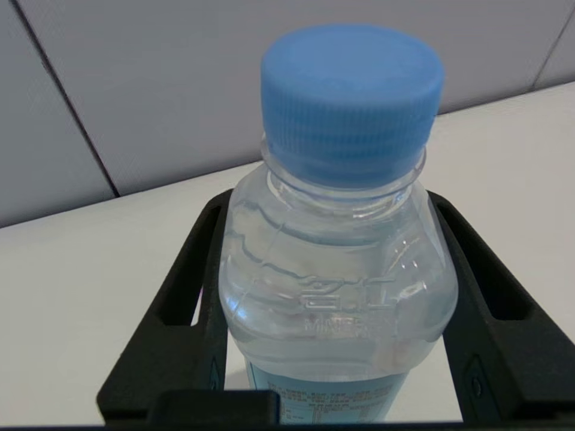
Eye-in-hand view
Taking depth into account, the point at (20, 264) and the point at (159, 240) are 9.3 centimeters apart.
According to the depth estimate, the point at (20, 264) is 26.8 centimeters from the camera.
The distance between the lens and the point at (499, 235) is 27.6 centimeters.
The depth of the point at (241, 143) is 31.3 centimeters.
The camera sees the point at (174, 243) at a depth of 27.7 centimeters.
